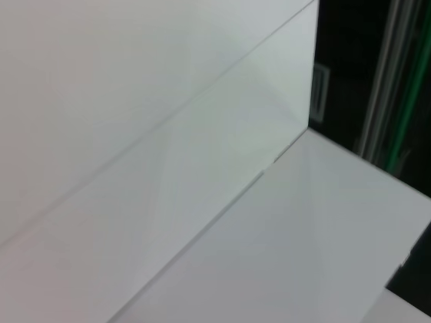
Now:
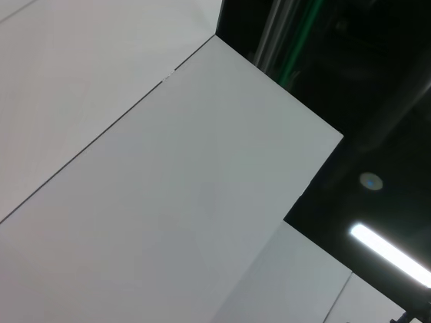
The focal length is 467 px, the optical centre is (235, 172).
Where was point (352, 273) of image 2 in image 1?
out of view
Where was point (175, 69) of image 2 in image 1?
[274, 162]
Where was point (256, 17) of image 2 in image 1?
[357, 106]
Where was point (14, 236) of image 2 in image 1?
[149, 309]
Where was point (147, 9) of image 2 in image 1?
[244, 117]
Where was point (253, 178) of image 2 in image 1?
[351, 252]
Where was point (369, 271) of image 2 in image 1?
out of view
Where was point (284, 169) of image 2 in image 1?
[381, 242]
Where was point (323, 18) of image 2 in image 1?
[425, 99]
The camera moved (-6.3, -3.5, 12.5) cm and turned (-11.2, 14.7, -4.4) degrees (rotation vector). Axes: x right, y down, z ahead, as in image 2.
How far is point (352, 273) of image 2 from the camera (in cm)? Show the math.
Match in image 1: out of view, so can't triangulate
Estimated depth ~ 161.1 cm
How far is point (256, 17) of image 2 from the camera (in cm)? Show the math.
Match in image 1: (357, 106)
Lens distortion: small
Without the rotation = (357, 106) rotated by (11.2, -14.7, 4.4) degrees = (245, 18)
Disparity in x = 245 - 256 = -11 px
Pixels from centre = 245 - 235 = 10 px
Depth = (focal length * move right - pixels from centre * move ahead) / disparity = (467 * (-6.3) - 10 * 12.5) / (-11) = (-2942.1 - 125) / (-11) = -3067.1 / (-11) = 278.8 cm
